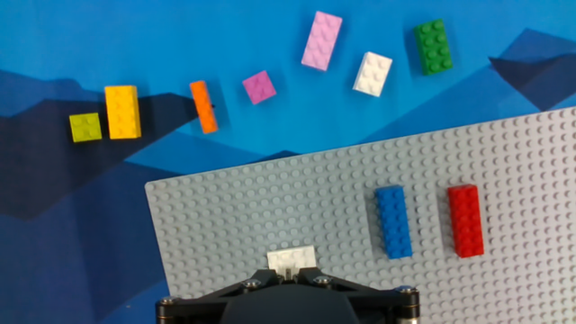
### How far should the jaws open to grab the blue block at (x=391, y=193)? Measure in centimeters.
1.7 centimeters

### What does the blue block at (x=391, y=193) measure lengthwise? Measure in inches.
1.8 inches

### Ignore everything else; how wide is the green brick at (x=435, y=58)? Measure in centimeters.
1.8 centimeters

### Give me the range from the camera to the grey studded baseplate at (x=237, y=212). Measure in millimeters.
277 millimeters

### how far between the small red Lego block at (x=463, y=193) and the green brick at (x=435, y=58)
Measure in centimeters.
9.0 centimeters

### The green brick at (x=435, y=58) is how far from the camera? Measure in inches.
10.2 inches

